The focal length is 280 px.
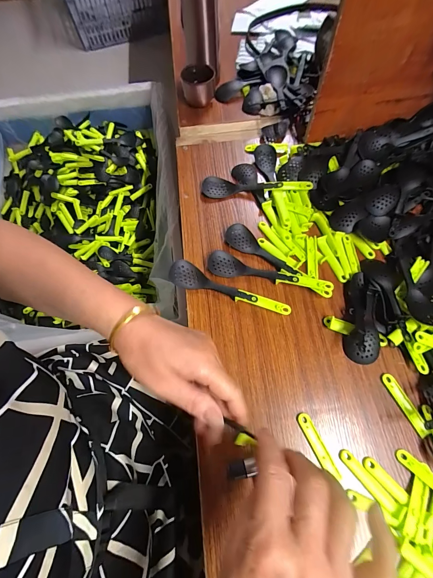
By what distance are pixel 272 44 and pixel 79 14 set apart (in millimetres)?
2025

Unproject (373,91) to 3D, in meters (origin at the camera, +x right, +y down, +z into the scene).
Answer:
(0.243, -0.305, 0.430)

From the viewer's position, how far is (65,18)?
6.424 ft

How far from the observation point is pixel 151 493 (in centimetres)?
33.2

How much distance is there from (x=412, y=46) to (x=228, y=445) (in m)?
0.581

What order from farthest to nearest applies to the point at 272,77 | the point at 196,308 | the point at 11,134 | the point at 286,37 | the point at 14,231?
the point at 11,134, the point at 286,37, the point at 272,77, the point at 196,308, the point at 14,231

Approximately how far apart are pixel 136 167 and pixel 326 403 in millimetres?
869

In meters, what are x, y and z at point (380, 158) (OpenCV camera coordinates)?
(0.279, -0.222, 0.473)

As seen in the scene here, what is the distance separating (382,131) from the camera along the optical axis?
0.471 m

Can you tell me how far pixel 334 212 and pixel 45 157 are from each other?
0.876 meters

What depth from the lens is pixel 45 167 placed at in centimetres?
85.6

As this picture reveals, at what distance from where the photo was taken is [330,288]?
0.380 m

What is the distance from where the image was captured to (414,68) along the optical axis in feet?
1.349

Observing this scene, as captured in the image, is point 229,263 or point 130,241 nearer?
point 229,263

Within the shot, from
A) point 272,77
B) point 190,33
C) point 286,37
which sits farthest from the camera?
point 190,33

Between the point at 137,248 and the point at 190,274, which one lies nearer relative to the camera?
the point at 190,274

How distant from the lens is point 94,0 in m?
1.761

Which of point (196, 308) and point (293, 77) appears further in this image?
point (293, 77)

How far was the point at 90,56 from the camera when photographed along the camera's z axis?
80.38 inches

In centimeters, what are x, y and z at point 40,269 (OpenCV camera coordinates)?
(-18.3, -2.0, 29.1)

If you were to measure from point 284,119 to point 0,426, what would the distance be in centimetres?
61.6

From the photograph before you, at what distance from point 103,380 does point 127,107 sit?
93.4cm

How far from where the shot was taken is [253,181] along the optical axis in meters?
0.471
